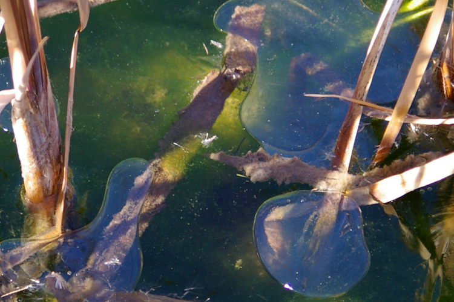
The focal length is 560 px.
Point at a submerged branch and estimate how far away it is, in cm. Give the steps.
Pixel: (338, 179)
Edge pixels: (209, 157), (447, 175)
Span in pixels = sqrt((447 - 209)^2 + (175 - 157)^2) = 239 px
Real span: about 18.9 cm
Distance = focal length * real span / span in pixels = 560 * 18.9 / 239 = 44.3 cm
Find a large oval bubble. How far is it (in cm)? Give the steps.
Pixel: (312, 241)
Edge pixels: (257, 211), (365, 273)
Span in pixels = sqrt((365 - 257)^2 + (273 - 211)^2) = 125 px
Real span: about 9.6 cm
Distance = focal length * real span / span in pixels = 560 * 9.6 / 125 = 43.0 cm
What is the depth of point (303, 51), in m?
0.498
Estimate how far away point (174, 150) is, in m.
0.458
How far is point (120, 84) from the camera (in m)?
0.478
